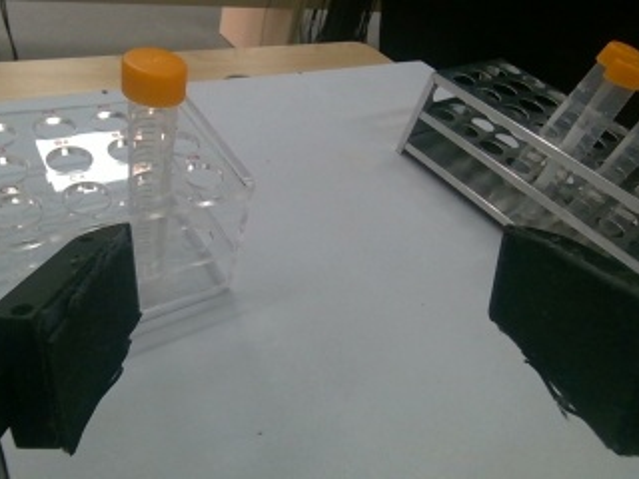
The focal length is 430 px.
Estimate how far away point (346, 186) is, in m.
0.322
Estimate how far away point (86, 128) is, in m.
0.189
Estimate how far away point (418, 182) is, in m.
0.346
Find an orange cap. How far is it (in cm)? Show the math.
Location: (152, 64)
Opposite edges: (122, 77), (186, 77)
Span in the image = 186 - 122 = 64 px
Real span ≈ 2.0 cm
Depth = focal length * real span / span in the image = 430 * 2.0 / 64 = 13.4 cm
